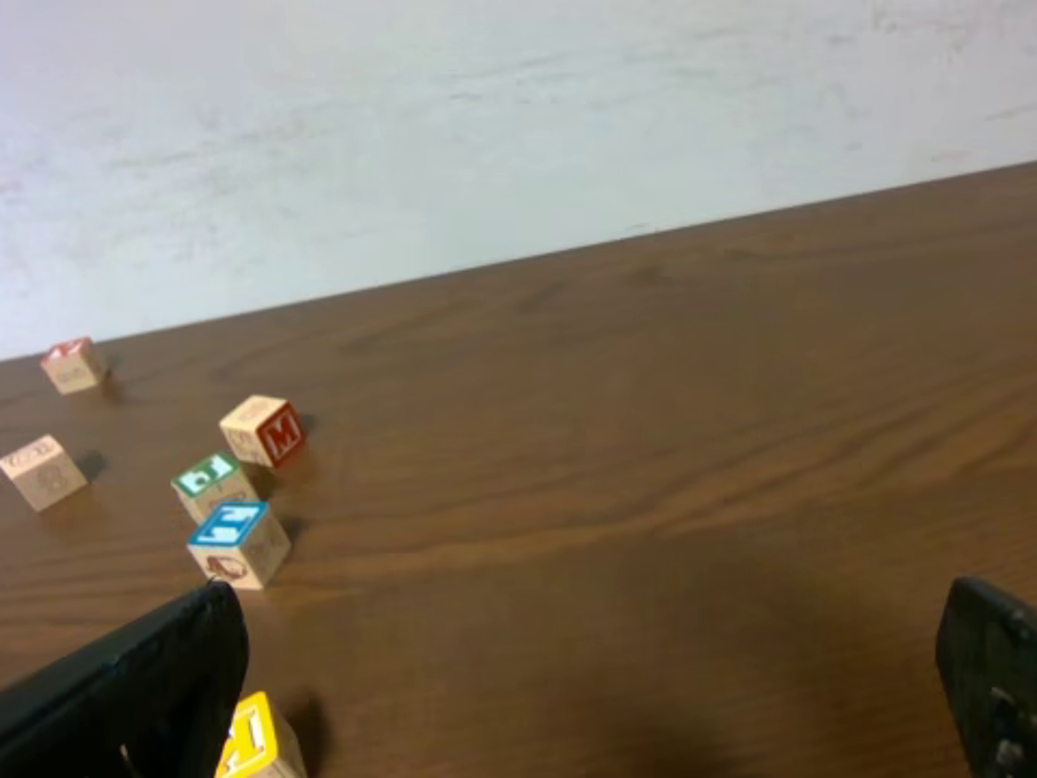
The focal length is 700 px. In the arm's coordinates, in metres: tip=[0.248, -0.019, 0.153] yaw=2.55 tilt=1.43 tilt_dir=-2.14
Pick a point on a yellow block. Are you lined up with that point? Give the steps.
Yellow block: pixel (258, 740)
Going straight down, the gripper lands: below the picture
Gap right in the picture ≈ -0.136 m
Gap up in the picture ≈ 0.073 m
Picture right, in the arm's axes = (cos(yaw), sin(yaw)) = (cos(2.55), sin(2.55)) = (-0.830, 0.558)
Picture up, in the arm's axes = (-sin(yaw), cos(yaw)) = (-0.558, -0.830)
Move = gap right × picture right + gap up × picture up = -0.136 × (-0.830, 0.558) + 0.073 × (-0.558, -0.830) = (0.072, -0.136) m
New position = tip + move = (0.248, -0.019) + (0.072, -0.136) = (0.320, -0.155) m
Length of the move = √(0.072² + (-0.136)²) = 0.154 m
Lined up (within 0.02 m)? 0.154 ≥ 0.02, so no
